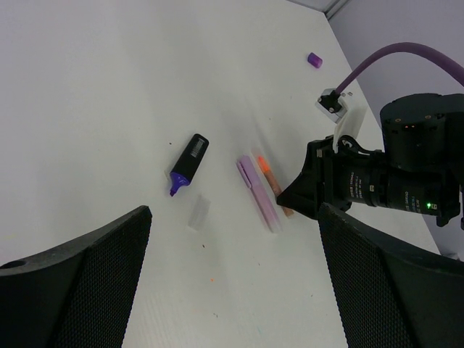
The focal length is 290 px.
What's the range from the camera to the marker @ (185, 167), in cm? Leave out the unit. 35.0
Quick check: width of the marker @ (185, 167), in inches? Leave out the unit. 1.0
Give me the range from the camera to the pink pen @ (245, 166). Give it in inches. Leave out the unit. 15.8
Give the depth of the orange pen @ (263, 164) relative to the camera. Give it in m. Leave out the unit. 0.434
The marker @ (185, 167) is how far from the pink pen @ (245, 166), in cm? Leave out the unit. 9.0
